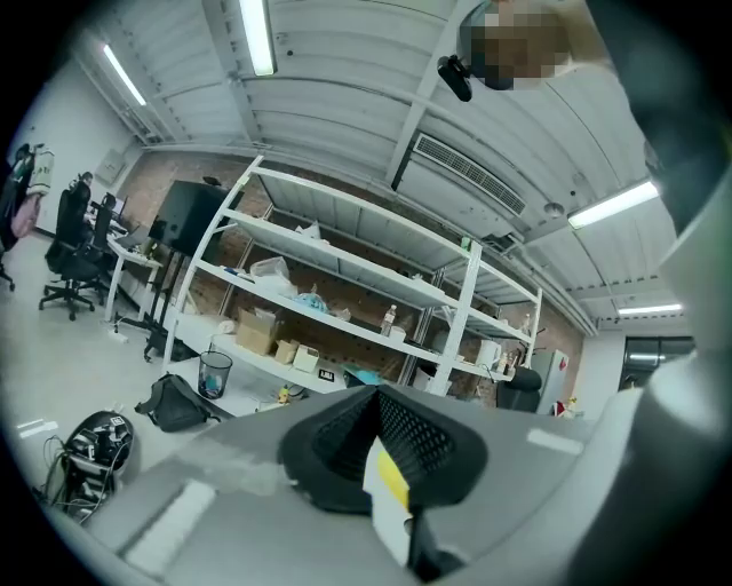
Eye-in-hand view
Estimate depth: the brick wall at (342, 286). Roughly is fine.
1.6 meters.
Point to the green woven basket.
I can't answer that: there isn't a green woven basket in the photo.
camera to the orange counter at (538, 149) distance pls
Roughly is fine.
I don't see any orange counter in this image.
